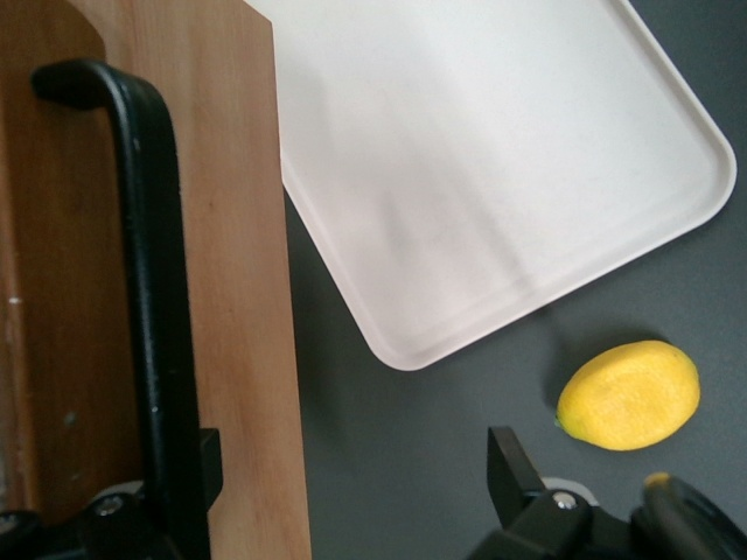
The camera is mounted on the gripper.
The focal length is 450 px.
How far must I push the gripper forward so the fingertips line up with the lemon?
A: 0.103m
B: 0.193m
A
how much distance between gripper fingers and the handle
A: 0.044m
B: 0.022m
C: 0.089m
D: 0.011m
C
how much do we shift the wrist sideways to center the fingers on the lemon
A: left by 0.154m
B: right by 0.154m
B
